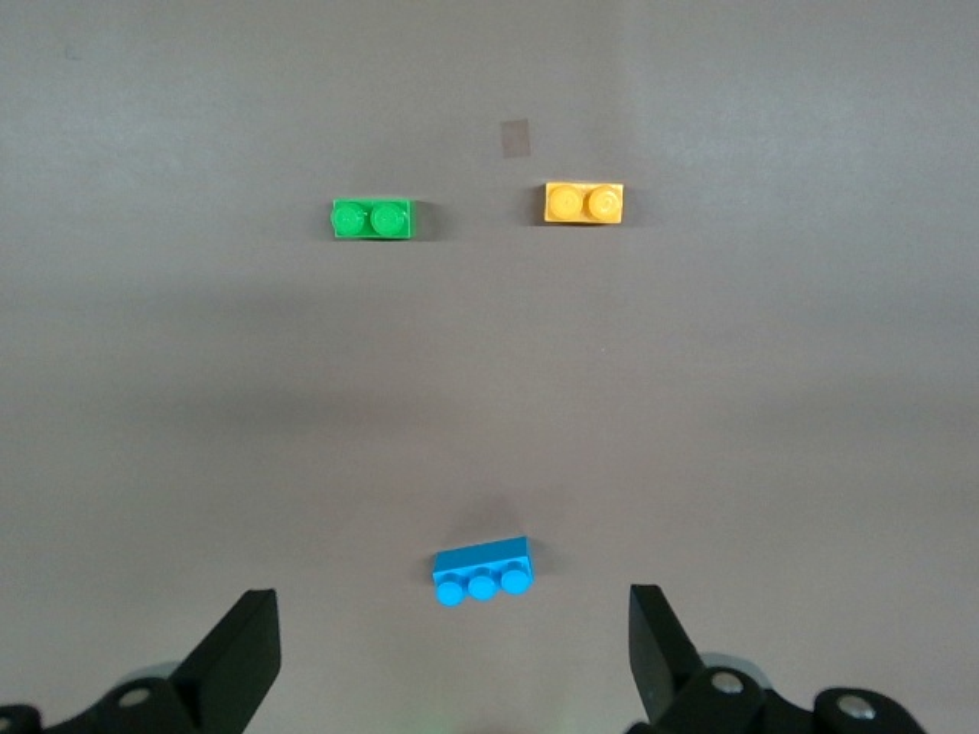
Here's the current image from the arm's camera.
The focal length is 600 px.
To get my fingers lined up with the small yellow plastic block, which way and how far do I move sideways? Report lengths in mm. No need to be exact. -> right: 76 mm
Give the up/down error between the gripper's forward axis and the small yellow plastic block, measured in the wrist camera view. Report lengths in mm. No need to be exact. -> up: 172 mm
Suppose you drive the end effector forward by 800 mm. Would you still come up short of the small yellow plastic block? -> nope
